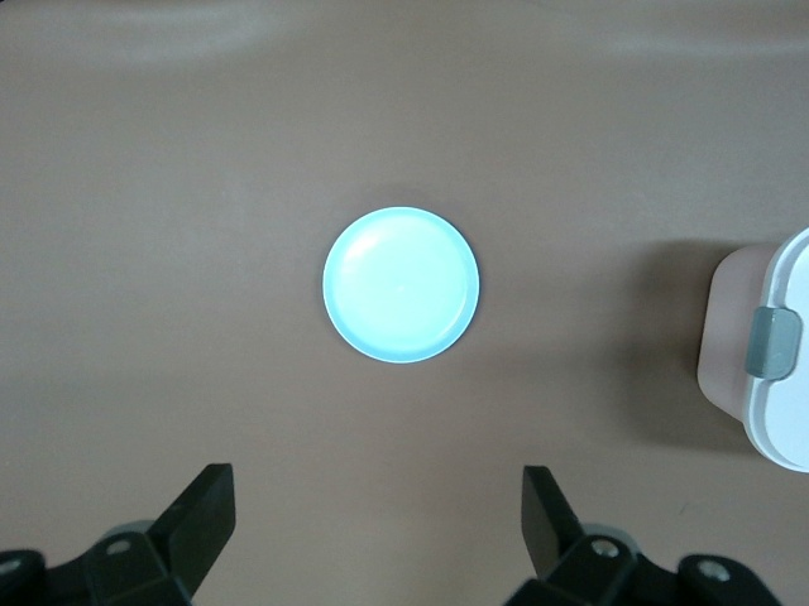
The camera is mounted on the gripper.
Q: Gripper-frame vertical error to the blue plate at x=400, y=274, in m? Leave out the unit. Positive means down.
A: -0.07
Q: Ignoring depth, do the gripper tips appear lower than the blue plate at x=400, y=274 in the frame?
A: yes
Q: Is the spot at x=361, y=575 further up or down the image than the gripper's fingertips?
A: down
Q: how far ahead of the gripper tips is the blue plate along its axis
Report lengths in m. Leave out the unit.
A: 0.43
